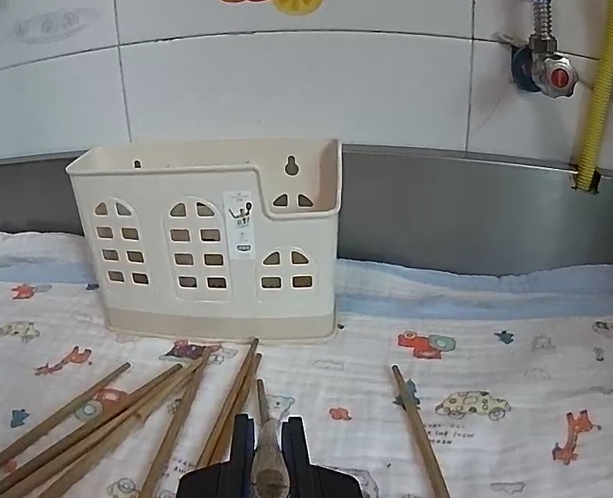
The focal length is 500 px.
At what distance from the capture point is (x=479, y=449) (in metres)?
0.277

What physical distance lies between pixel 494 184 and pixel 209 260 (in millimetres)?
265

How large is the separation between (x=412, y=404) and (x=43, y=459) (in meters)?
0.242

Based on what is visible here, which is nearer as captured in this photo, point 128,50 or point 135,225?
point 135,225

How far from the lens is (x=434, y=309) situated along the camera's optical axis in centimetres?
41.6

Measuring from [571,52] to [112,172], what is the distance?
1.340 ft

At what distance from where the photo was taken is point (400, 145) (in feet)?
1.502

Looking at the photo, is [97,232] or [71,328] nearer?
[97,232]

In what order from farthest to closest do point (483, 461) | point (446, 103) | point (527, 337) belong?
point (446, 103), point (527, 337), point (483, 461)

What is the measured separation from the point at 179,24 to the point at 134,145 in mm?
139

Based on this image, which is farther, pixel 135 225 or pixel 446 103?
pixel 446 103

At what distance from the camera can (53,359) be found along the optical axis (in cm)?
35.5

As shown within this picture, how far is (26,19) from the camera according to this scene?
42.6cm

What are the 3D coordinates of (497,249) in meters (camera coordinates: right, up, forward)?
(0.185, 0.002, 0.462)

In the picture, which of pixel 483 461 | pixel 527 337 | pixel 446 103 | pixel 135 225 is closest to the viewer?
pixel 483 461

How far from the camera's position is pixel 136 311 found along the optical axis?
37.8 centimetres

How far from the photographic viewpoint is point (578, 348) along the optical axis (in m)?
0.361

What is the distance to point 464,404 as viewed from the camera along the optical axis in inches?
12.32

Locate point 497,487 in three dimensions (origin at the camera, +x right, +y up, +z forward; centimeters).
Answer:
(11.4, -13.4, 25.1)

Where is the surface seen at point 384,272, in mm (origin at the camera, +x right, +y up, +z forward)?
(72, -21, 458)

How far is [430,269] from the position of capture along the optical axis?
1.567ft

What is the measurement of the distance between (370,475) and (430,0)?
380mm

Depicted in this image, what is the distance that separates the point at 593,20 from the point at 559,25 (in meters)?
0.038
